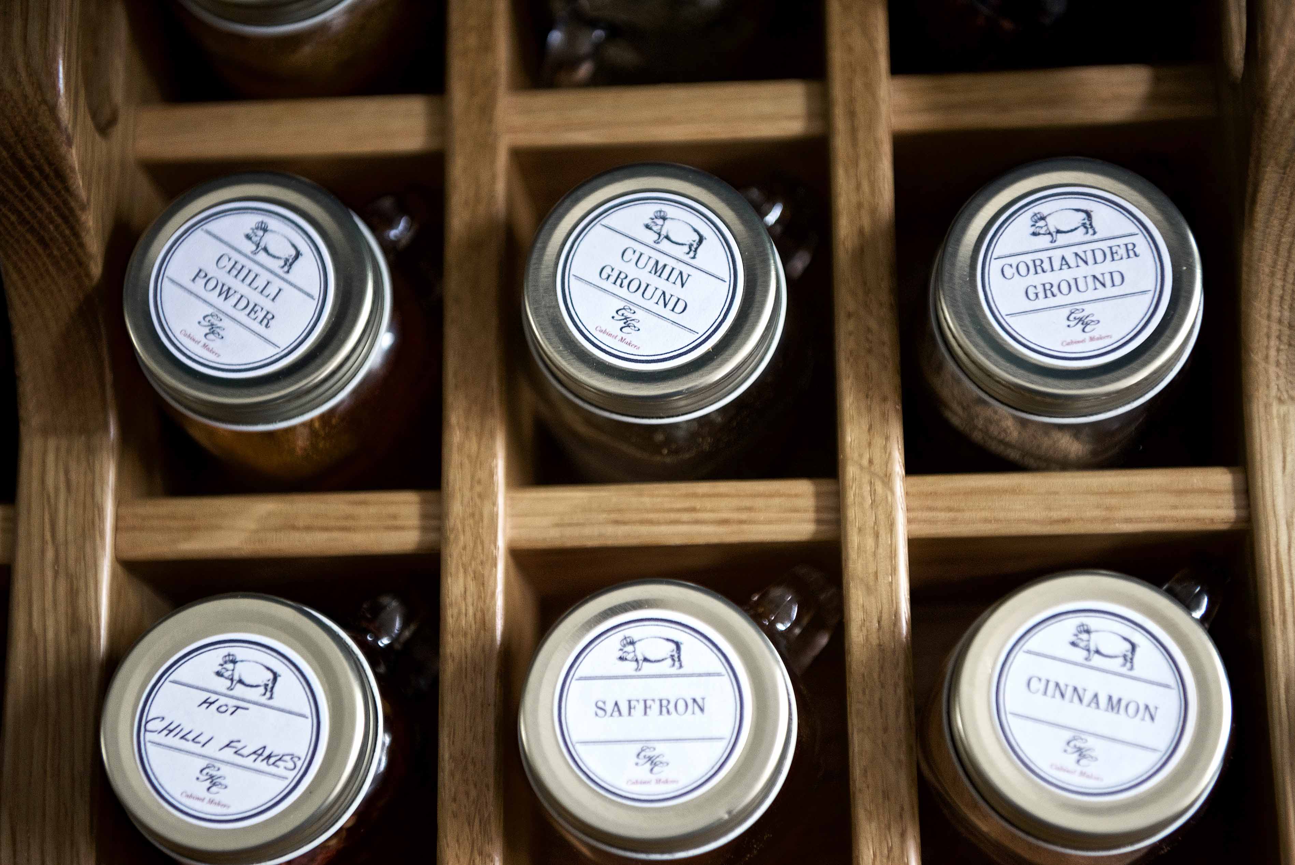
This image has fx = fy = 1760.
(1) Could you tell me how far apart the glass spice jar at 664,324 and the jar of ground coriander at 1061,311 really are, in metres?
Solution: I'd say 0.087 metres.
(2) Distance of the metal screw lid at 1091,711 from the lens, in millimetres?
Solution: 365 millimetres.
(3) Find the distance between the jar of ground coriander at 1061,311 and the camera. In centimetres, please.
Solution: 38.5 centimetres, roughly.
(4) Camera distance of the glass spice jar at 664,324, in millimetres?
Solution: About 389 millimetres.
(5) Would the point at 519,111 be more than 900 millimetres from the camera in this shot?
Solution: no
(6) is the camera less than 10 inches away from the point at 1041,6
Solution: no
